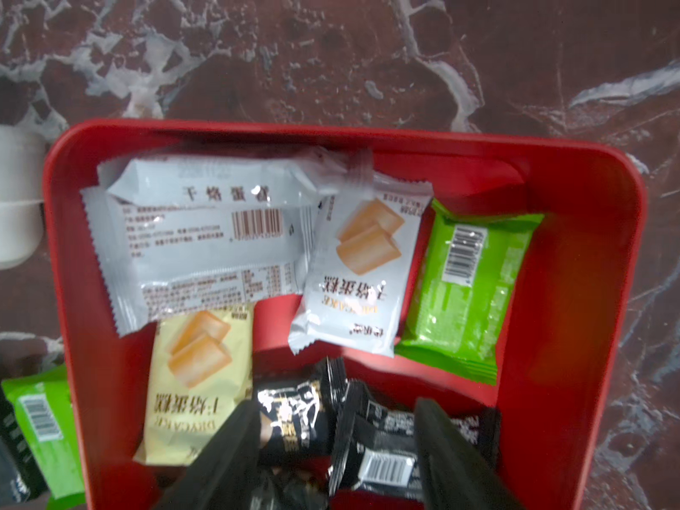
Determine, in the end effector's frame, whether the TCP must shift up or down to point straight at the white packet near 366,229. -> Up.
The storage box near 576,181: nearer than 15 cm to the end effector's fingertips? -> Yes.
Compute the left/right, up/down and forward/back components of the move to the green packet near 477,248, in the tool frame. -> 6.5 cm to the right, 2.9 cm up, 5.8 cm forward.
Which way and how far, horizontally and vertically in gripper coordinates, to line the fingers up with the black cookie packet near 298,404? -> 2.0 cm to the left, 4.3 cm down.
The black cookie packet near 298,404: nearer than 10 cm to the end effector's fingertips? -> Yes.
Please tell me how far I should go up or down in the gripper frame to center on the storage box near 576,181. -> 6.2 cm up.
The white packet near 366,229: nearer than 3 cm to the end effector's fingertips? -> No.
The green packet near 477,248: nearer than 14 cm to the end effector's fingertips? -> Yes.
